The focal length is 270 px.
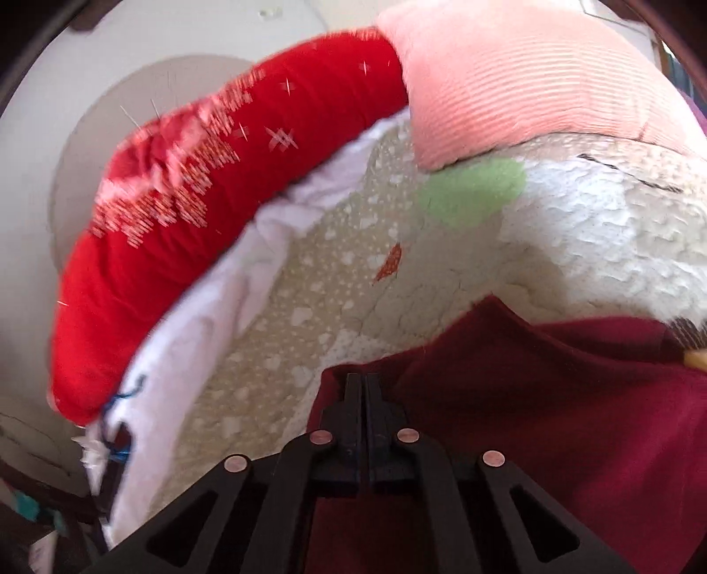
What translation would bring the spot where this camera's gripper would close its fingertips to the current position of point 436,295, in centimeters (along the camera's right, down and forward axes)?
(4.8, -4.7, 3.1)

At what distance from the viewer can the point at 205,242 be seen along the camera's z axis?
0.276 meters

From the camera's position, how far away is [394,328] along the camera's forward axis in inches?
6.38

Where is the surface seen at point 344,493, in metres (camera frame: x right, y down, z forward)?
(-0.003, 0.052, 0.066)

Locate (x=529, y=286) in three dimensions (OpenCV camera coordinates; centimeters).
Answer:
(10.0, -1.5, 13.4)

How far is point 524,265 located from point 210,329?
0.271m

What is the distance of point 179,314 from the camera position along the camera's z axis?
0.294m

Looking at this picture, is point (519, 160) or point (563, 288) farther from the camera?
point (519, 160)

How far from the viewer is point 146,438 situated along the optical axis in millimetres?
218

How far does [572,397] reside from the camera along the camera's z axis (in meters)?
0.084

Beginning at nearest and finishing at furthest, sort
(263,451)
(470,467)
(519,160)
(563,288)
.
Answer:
(470,467), (563,288), (263,451), (519,160)

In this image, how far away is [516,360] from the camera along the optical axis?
0.100 meters

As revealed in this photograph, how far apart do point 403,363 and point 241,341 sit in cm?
14.0

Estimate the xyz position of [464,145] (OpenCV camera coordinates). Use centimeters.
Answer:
(9.1, -14.0, 18.3)

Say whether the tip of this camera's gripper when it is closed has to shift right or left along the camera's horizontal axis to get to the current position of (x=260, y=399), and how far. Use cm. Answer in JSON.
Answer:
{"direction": "left", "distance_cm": 6.6}

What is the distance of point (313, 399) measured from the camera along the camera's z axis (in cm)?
15.9

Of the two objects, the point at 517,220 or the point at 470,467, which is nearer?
the point at 470,467

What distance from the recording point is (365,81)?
0.927 ft

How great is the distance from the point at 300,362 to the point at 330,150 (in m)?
0.298

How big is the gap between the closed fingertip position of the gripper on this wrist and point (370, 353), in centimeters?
3.4

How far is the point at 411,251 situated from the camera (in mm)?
187

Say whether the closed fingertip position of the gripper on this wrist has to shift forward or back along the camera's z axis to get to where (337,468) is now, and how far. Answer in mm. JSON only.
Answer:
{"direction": "back", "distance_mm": 61}

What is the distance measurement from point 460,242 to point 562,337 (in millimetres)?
96

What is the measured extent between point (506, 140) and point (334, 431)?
24.7cm

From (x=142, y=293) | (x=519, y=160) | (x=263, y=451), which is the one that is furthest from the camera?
(x=142, y=293)

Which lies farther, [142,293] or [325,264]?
[142,293]

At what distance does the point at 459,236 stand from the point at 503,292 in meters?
0.053
